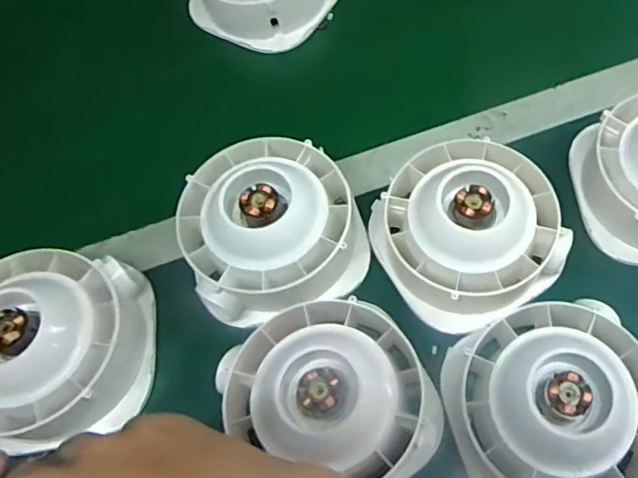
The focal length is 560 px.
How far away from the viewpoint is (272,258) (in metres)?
0.408

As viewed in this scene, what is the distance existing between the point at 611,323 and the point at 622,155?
13.6 centimetres

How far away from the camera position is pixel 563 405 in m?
0.319

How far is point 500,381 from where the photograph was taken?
34.4 cm

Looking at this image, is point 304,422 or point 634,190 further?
point 634,190

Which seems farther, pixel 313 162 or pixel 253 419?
pixel 313 162

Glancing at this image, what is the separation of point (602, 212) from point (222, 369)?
1.062 feet

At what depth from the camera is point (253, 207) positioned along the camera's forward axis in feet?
1.348

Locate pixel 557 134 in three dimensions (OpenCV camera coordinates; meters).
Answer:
(0.212, -0.093, 0.471)

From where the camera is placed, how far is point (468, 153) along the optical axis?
1.396 ft

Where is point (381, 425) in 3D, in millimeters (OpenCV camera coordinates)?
(41, 117, 346)

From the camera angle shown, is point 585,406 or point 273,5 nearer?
point 585,406

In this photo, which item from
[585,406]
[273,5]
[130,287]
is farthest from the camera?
[273,5]

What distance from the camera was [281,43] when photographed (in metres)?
0.568

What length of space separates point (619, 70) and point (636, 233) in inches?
6.59

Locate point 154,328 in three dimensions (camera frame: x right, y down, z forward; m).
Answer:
(-0.122, 0.069, 0.448)

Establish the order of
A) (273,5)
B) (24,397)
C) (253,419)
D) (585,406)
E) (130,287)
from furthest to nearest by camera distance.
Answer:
1. (273,5)
2. (130,287)
3. (24,397)
4. (253,419)
5. (585,406)

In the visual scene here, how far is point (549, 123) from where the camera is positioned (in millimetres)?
479

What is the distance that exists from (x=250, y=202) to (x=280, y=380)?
13.1 cm

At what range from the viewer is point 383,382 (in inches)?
13.94

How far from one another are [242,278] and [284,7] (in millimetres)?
276

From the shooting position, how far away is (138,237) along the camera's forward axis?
49.7 cm

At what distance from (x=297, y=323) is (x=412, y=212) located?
0.115 m
